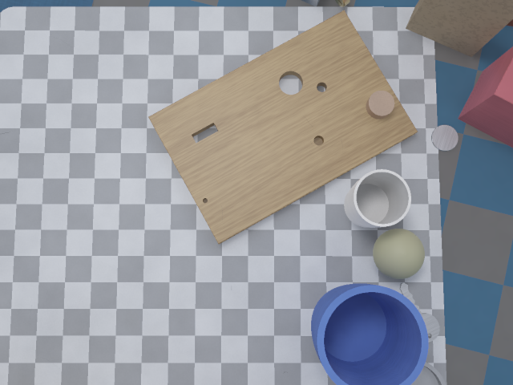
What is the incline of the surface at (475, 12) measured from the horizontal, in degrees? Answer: 90
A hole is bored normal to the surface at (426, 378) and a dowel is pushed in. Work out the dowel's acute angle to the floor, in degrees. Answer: 90
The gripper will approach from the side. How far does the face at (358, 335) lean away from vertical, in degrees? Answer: 90
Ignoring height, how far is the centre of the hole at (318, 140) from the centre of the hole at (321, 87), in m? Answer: 0.045
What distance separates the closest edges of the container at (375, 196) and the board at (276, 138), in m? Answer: 0.013
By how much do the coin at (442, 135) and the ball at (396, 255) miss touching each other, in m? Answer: 0.078
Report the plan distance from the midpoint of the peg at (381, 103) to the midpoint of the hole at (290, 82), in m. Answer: 0.076
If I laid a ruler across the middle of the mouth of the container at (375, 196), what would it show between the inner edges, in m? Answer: 0.038
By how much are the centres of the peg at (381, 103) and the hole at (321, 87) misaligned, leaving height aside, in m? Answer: 0.050
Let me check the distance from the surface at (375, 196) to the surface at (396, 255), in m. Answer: 0.058
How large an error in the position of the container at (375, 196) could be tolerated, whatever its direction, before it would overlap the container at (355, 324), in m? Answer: 0.042
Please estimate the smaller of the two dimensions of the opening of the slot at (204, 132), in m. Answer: 0.008
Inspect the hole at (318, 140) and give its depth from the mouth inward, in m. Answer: 0.008
